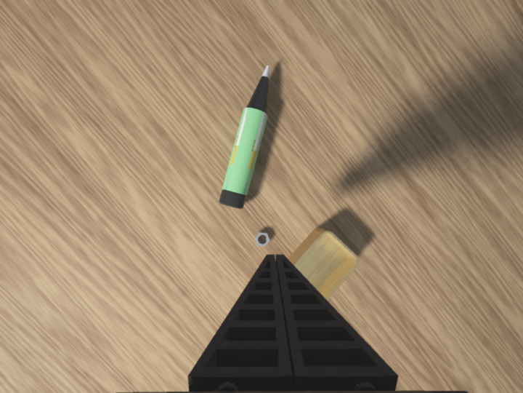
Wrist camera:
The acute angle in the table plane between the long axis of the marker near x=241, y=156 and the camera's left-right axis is 75 degrees.
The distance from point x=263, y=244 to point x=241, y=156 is 66 millimeters.
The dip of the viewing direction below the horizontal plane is 83 degrees.
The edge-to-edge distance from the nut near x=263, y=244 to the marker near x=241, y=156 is 22 millimeters.
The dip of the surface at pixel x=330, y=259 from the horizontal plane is 0 degrees.
